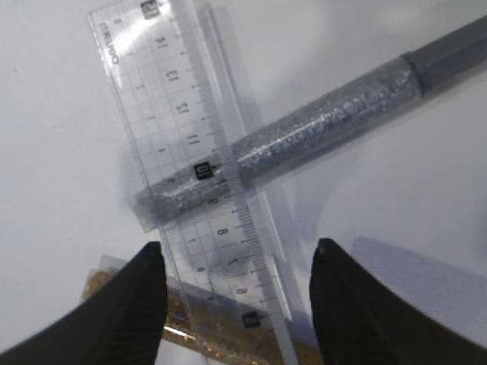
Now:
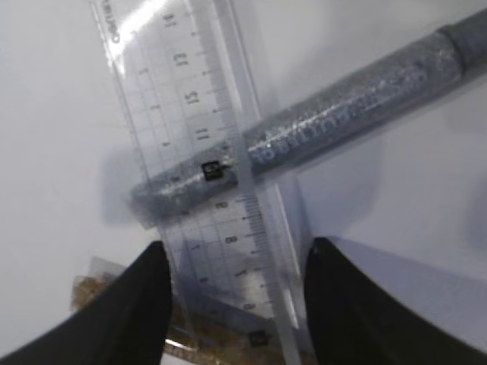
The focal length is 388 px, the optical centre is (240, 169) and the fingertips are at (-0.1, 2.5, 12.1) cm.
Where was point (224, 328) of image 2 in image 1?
[220, 312]
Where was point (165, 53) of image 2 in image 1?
[159, 70]
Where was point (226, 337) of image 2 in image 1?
[222, 320]
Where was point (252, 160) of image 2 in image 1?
[239, 164]
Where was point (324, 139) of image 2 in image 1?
[304, 147]
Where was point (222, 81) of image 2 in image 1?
[209, 93]
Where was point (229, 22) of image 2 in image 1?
[213, 44]
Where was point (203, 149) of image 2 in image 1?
[195, 153]
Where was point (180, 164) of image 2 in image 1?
[175, 167]
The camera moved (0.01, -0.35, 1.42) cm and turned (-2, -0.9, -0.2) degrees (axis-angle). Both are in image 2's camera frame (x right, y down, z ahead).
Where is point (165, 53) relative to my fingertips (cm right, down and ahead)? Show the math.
In image 1: (159, 70)
Lens distortion: small
With the camera's turn undone = (159, 70) rotated by (2, 0.9, 0.2) degrees = (165, 56)
Shift in y = 56 - 53 = 3 px, too small to triangulate
Depth ≈ 11.3 cm
Right of the camera = (x - centre x) * depth / focal length = (165 - 240) * 11.3 / 388 = -2.2 cm
Down from the camera = (y - centre y) * depth / focal length = (53 - 169) * 11.3 / 388 = -3.4 cm
From the fingertips = (right, down, depth) - fingertips = (-2.2, -3.4, 11.3) - (-0.1, 2.5, 12.1) = (-2.1, -5.9, -0.8) cm
Between the fingers? no
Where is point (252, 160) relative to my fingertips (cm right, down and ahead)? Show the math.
In image 1: (239, 164)
Lens distortion: small
With the camera's turn undone = (239, 164) rotated by (2, 0.9, 0.2) degrees = (245, 150)
Shift in y = 150 - 160 = -10 px
Pixels from centre = 150 - 169 = -19 px
Depth = (focal length * move down - pixels from centre * move ahead) / shift = (388 * (-0.35) - (-19) * 1.42) / (-10) = (-135.8 - (-26.98)) / (-10) = -108.82 / (-10) = 10.9 cm
Right of the camera = (x - centre x) * depth / focal length = (252 - 240) * 10.9 / 388 = 0.3 cm
Down from the camera = (y - centre y) * depth / focal length = (160 - 169) * 10.9 / 388 = -0.3 cm
From the fingertips = (right, down, depth) - fingertips = (0.3, -0.3, 10.9) - (-0.1, 2.5, 12.1) = (0.4, -2.8, -1.2) cm
Between the fingers? no
